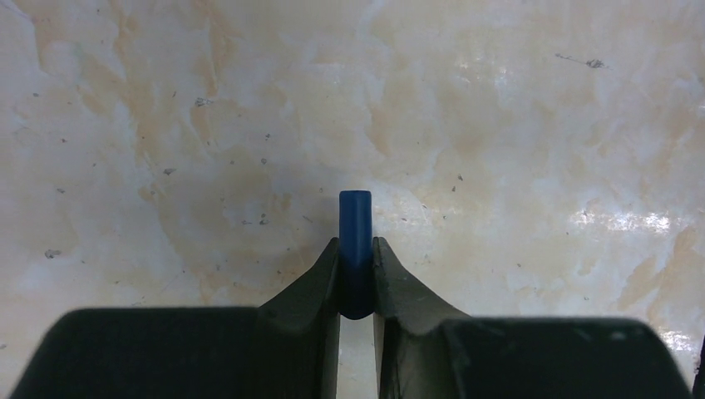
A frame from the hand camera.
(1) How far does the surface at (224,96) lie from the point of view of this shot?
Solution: 139 millimeters
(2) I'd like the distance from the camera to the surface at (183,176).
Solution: 141 millimeters
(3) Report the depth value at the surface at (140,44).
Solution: 132 millimeters
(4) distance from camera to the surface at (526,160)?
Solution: 156 millimeters
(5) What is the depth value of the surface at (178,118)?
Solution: 138 millimeters
